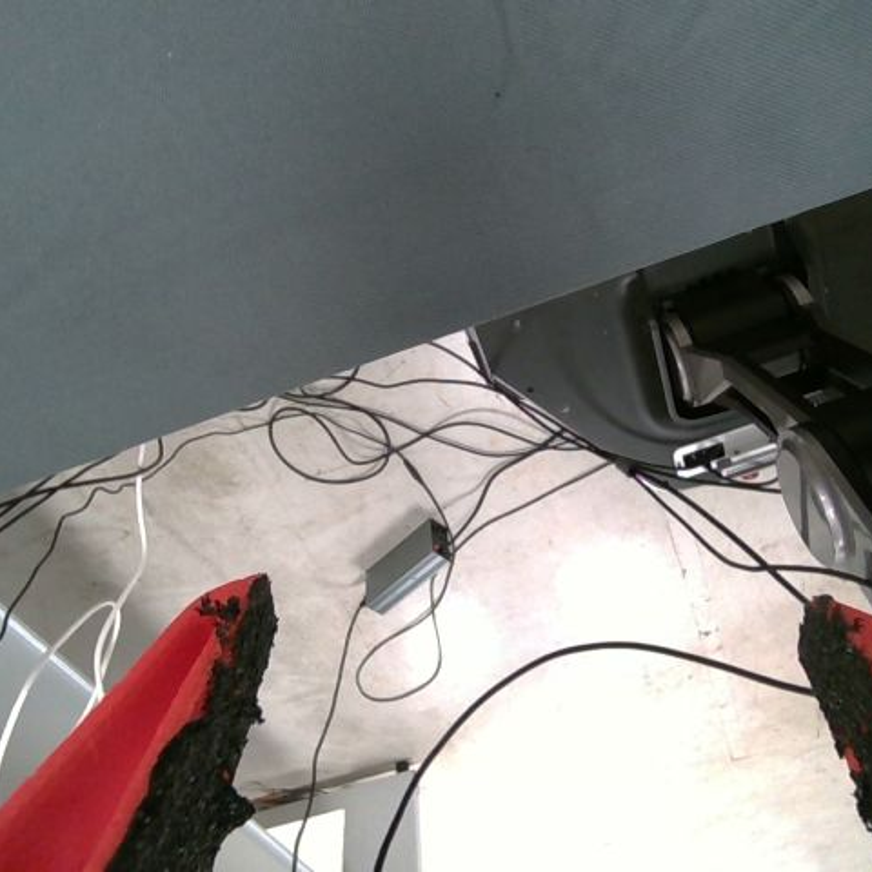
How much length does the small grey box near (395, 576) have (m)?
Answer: 0.24 meters
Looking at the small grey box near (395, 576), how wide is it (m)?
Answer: 0.10 meters
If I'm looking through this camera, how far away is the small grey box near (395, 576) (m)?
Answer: 1.56 meters
